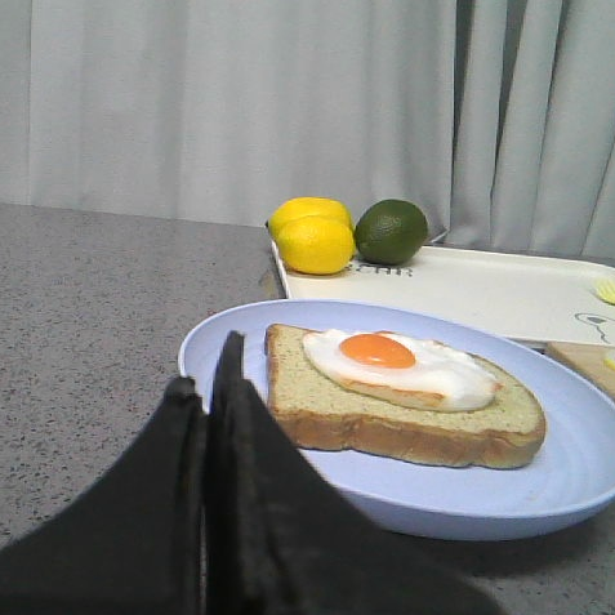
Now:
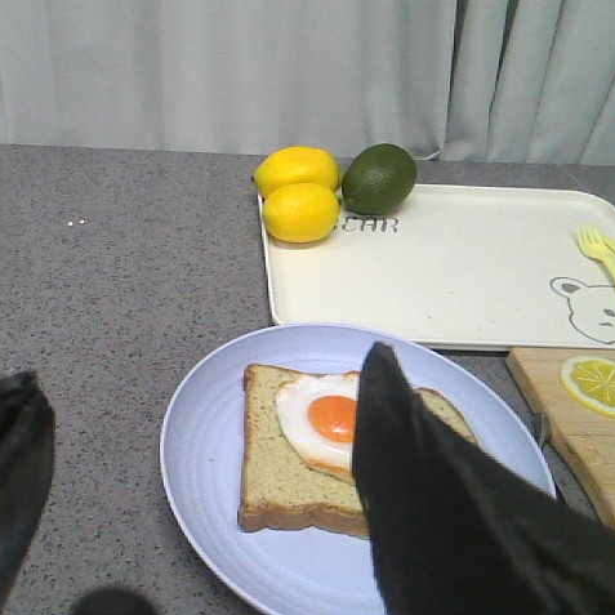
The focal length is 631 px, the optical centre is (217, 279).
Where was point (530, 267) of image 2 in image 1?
[552, 304]
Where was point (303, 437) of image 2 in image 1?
[336, 365]
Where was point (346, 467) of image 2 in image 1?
[387, 385]
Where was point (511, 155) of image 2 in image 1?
[515, 240]
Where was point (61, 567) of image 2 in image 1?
[57, 468]
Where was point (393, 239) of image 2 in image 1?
[410, 280]
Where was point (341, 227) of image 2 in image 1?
[355, 269]
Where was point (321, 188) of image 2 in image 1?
[336, 222]
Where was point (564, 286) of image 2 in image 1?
[590, 319]
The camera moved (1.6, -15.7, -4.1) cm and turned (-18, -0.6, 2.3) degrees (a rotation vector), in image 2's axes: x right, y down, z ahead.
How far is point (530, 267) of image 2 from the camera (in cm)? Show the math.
Same point in image 1: (552, 304)
Lens distortion: small
With the camera's turn undone = (552, 304) rotated by (18, 0.6, -2.3) degrees = (571, 86)
Parallax in y = 86 - 267 = -181 px
Pixels from centre = 86 - 279 = -193 px
Depth = (focal length * move down - pixels from centre * move ahead) / parallax = (631 * (-15.7) - (-193) * (-4.1)) / (-181) = (-9906.7 - 791.3) / (-181) = -10698 / (-181) = 59.1 cm
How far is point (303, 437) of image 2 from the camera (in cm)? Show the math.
Same point in image 1: (336, 365)
Lens distortion: small
With the camera's turn undone = (336, 365) rotated by (18, 0.6, -2.3) degrees = (343, 160)
Parallax in y = 160 - 437 = -277 px
Pixels from centre = 160 - 279 = -119 px
Depth = (focal length * move down - pixels from centre * move ahead) / parallax = (631 * (-15.7) - (-119) * (-4.1)) / (-277) = (-9906.7 - 487.9) / (-277) = -10394.6 / (-277) = 37.5 cm
